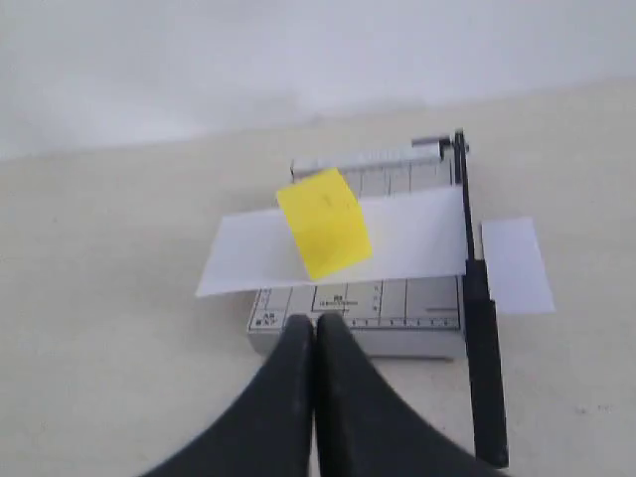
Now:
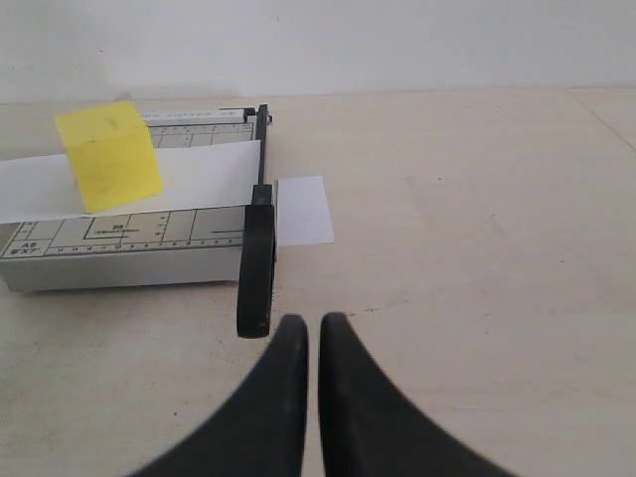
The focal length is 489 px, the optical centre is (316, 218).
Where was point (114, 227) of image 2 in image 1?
[335, 297]
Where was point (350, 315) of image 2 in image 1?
[581, 413]
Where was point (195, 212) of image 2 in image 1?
[406, 282]
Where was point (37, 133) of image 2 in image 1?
[249, 170]
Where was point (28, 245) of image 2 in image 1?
[268, 316]
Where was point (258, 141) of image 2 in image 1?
[460, 187]
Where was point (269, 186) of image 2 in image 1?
[484, 264]
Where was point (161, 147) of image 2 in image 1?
[362, 198]
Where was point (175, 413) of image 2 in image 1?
out of view
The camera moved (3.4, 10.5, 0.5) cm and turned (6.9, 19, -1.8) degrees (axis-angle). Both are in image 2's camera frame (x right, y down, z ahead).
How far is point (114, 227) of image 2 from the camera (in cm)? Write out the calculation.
Match in image 1: (335, 297)
Lens distortion: small
With the camera's turn undone = (335, 297) rotated by (-6.9, -19, 1.8) degrees = (163, 362)
Shift in y = 362 - 227 = 135 px
Pixels from centre = 362 - 218 = 144 px
Depth = (focal length * move down - pixels from centre * move ahead) / shift = (489 * 10.5 - 144 * 0.5) / 135 = (5134.5 - 72) / 135 = 5062.5 / 135 = 37.5 cm
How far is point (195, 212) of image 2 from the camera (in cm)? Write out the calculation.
Match in image 1: (406, 282)
Lens distortion: small
With the camera's turn undone = (406, 282) rotated by (-6.9, -19, 1.8) degrees = (239, 343)
Shift in y = 343 - 212 = 131 px
Pixels from centre = 343 - 218 = 125 px
Depth = (focal length * move down - pixels from centre * move ahead) / shift = (489 * 10.5 - 125 * 0.5) / 131 = (5134.5 - 62.5) / 131 = 5072 / 131 = 38.7 cm
